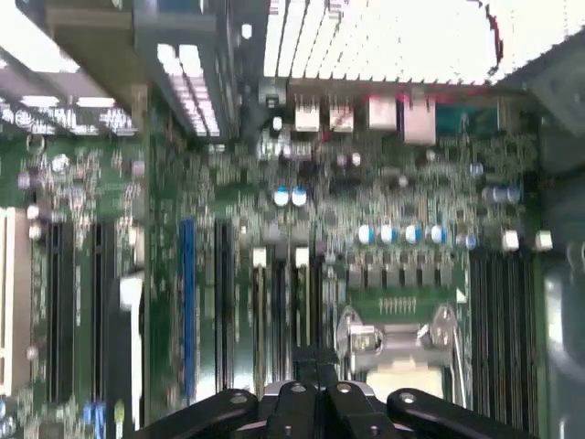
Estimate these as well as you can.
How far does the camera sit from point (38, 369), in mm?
Maybe 180 mm.
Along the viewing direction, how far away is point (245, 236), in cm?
Roughly 19.5 cm from the viewpoint.
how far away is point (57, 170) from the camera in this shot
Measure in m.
Around 0.186 m.
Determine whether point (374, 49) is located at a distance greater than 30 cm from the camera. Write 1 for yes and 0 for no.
0
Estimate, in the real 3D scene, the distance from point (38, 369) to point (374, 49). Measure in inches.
About 8.5 in.
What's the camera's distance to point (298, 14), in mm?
It's roughly 112 mm from the lens.
